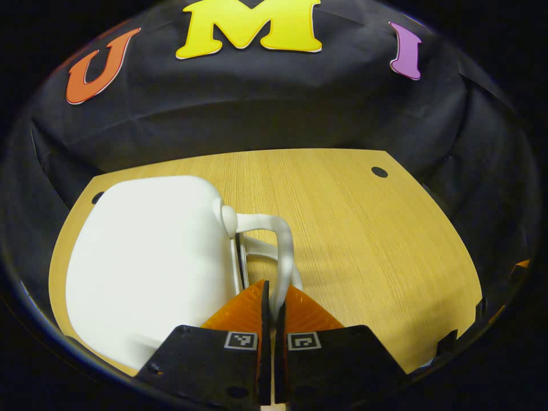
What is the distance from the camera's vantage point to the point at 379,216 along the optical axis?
0.339 m

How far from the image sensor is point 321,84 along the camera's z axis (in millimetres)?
356

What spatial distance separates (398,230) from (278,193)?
27.0 cm

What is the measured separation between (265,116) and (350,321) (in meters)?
0.520

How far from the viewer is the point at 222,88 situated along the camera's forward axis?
0.342m

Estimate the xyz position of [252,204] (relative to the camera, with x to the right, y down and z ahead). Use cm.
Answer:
(-4.3, -0.2, 35.7)

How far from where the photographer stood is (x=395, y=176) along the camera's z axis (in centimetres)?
45.6

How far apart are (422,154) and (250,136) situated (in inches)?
25.43

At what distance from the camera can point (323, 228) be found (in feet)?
1.025

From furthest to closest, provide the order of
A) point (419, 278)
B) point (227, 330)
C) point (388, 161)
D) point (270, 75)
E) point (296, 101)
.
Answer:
point (388, 161), point (296, 101), point (270, 75), point (419, 278), point (227, 330)

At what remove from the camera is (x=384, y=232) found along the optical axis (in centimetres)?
30.6

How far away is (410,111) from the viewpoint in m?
0.406

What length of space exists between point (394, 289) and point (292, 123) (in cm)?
49.1

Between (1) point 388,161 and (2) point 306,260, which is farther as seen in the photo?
(1) point 388,161

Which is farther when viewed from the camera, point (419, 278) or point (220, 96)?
point (220, 96)

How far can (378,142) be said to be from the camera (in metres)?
0.532

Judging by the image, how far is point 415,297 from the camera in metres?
0.199

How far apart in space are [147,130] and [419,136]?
2.951ft

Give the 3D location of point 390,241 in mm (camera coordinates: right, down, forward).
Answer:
(221, 76, 289)

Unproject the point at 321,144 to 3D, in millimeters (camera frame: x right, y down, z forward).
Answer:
(146, -215, 519)

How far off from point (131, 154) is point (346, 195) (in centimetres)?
63.0

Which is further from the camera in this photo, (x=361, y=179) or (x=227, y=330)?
(x=361, y=179)

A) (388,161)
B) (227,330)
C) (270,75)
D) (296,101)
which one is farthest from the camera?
(388,161)
